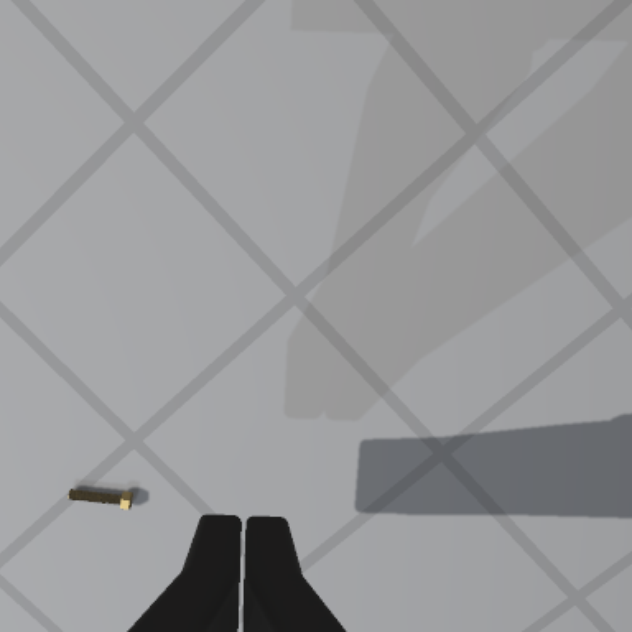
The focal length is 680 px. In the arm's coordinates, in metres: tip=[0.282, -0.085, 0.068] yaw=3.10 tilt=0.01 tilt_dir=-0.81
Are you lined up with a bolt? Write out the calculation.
Bolt: pixel (104, 497)
Spot straight below the gripper: (246, 480)
Error right in the image ~ -0.039 m
Error up in the image ~ -0.005 m
Image right, in the arm's axes = (cos(yaw), sin(yaw)) = (cos(3.10), sin(3.10)) = (-0.999, 0.042)
Image up, in the arm's axes = (-sin(yaw), cos(yaw)) = (-0.042, -0.999)
Move = error right * image right + error up * image up = -0.039 * (-0.999, 0.042) + (-0.005) * (-0.042, -0.999) = (0.039, 0.003) m
Target = tip + move = (0.282, -0.085) + (0.039, 0.003) = (0.321, -0.082) m
Distance to move = sqrt(0.039**2 + 0.003**2) = 0.039 m
Lined up (within 0.02 m)? 0.039 >= 0.02, so no
